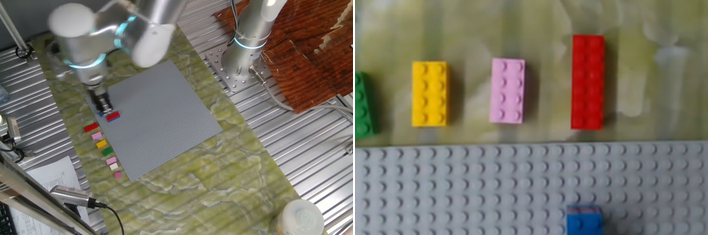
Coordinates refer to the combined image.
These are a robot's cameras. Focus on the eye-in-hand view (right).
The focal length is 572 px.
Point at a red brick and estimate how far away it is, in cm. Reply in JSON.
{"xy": [588, 79], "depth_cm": 28.2}
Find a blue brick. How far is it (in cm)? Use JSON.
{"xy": [585, 230], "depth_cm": 25.7}
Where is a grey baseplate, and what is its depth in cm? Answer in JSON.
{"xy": [375, 226], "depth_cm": 28.0}
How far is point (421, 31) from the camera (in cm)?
28.8
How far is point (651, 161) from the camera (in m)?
0.288
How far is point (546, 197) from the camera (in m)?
0.284
